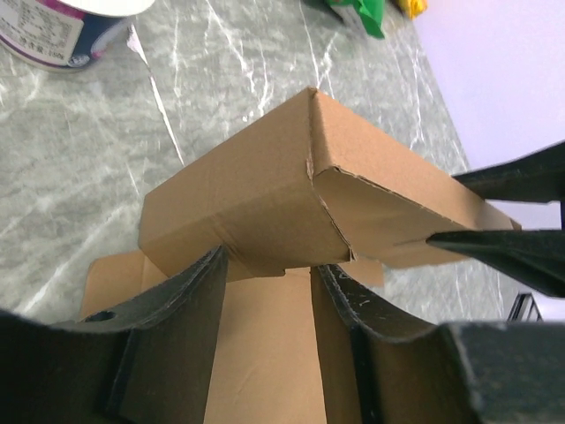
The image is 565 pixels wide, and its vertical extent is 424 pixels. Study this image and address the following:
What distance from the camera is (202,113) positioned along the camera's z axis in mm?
248

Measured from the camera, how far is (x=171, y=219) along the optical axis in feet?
0.547

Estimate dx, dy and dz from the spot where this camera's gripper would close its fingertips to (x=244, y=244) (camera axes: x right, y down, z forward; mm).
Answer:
(-9, -5, -6)

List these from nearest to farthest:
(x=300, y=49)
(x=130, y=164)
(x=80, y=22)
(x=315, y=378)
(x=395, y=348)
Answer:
(x=395, y=348)
(x=80, y=22)
(x=130, y=164)
(x=315, y=378)
(x=300, y=49)

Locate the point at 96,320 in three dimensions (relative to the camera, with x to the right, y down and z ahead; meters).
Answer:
(-0.039, 0.022, 0.072)

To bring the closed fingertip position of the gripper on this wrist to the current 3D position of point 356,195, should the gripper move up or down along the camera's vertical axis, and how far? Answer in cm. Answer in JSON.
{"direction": "up", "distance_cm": 2.4}

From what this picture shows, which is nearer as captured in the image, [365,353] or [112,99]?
[365,353]

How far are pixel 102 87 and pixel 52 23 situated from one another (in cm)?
5.7

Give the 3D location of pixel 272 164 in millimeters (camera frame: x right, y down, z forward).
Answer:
(-3, -17, 117)

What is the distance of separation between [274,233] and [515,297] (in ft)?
2.164

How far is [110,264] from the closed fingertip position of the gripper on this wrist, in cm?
8.4

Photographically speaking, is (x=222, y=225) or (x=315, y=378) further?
(x=315, y=378)

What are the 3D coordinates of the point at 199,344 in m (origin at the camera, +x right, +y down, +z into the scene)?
(-0.025, 0.039, 0.104)

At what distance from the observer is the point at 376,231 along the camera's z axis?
0.621 feet

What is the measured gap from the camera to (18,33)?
0.155 metres

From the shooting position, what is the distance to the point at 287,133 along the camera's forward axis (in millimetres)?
114

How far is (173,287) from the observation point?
0.097 m

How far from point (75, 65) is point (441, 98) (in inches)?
24.98

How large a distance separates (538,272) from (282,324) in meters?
0.153

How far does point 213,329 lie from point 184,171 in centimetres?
8.1

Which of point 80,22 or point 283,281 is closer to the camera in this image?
point 80,22

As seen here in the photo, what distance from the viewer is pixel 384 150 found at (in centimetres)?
12.8

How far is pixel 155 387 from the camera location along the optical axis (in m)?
0.068

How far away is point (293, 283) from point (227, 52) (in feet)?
0.636

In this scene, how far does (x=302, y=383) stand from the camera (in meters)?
0.237

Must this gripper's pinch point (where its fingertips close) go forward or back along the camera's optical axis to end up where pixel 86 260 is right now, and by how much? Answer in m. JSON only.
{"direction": "forward", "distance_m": 0.023}

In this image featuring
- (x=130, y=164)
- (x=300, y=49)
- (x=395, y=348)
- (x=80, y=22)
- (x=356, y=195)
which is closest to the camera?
(x=395, y=348)
